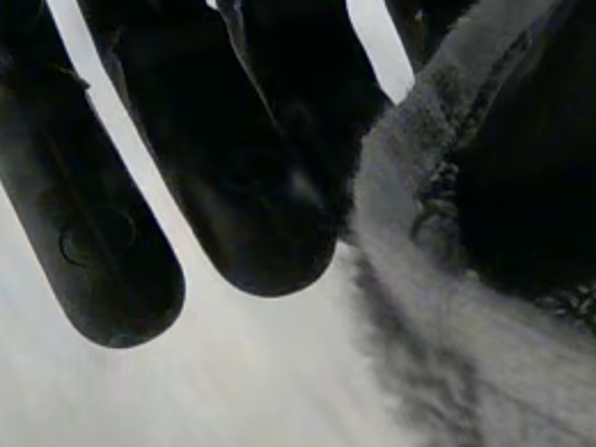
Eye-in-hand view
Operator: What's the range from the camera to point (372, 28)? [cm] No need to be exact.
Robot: Around 74 centimetres.
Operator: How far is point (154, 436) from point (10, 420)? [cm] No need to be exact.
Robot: Around 9 centimetres.
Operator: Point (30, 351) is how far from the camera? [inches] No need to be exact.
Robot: Around 23 inches.
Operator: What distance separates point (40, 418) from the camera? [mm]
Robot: Around 564 millimetres.
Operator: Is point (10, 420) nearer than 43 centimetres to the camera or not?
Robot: No.
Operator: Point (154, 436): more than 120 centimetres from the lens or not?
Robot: No.
